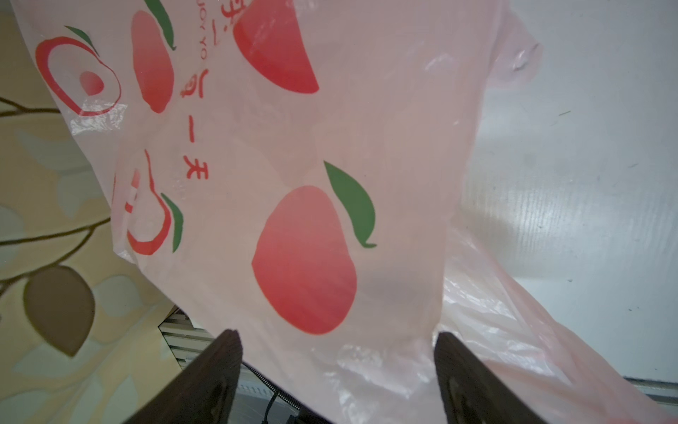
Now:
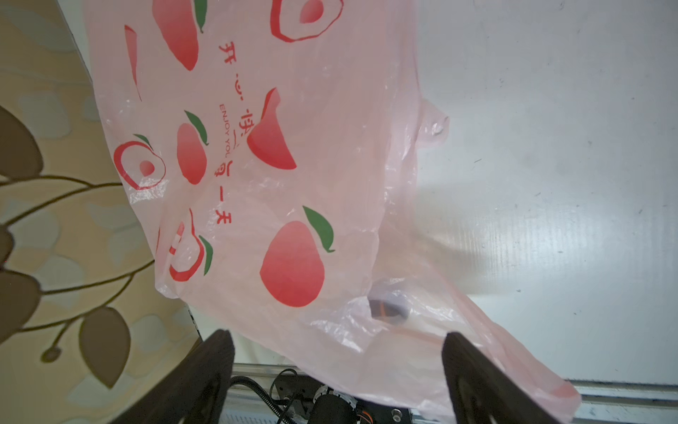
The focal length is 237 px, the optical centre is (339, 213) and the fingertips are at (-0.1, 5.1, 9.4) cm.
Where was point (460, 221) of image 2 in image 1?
[519, 192]
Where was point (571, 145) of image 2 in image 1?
out of view
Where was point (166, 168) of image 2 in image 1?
[121, 86]
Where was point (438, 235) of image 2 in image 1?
[487, 208]
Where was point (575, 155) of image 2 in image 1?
out of view
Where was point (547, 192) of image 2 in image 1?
[647, 165]
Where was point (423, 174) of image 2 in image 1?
[485, 126]
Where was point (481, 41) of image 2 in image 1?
out of view
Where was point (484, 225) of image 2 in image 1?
[549, 200]
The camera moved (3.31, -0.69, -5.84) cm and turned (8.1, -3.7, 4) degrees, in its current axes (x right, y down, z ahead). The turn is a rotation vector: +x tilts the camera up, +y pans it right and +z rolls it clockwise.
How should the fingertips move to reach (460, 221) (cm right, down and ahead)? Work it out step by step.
In image 1: (519, 192)
Lens distortion: small
Corrected for the turn = (519, 192) rotated by (-8.1, 3.7, -4) degrees = (542, 212)
Disparity in x = 542 - 460 = 82 px
Pixels from centre = 542 - 339 = 203 px
Depth = (focal length * move right - pixels from centre * move ahead) / disparity = (237 * 3.31 - 203 * (-5.84)) / 82 = (784.47 - (-1185.52)) / 82 = 1969.99 / 82 = 24.0 cm
Right of the camera = (x - centre x) * depth / focal length = (460 - 339) * 24.0 / 237 = 12.3 cm
Down from the camera = (y - centre y) * depth / focal length = (221 - 213) * 24.0 / 237 = 0.8 cm
Offset = (right, down, depth) - fingertips = (12.3, 0.8, 24.0) - (-0.1, 5.1, 9.4) = (12.4, -4.3, 14.6) cm
Between the fingers? no
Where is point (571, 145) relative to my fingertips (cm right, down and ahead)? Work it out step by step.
In image 1: out of view, so can't triangulate
Depth by eye: about 19.8 cm
Right of the camera: about 19.5 cm
Down from the camera: about -5.4 cm
Offset = (right, down, depth) - fingertips = (19.5, -5.4, 19.8) - (-0.1, 5.1, 9.4) = (19.6, -10.5, 10.4) cm
Between the fingers? no
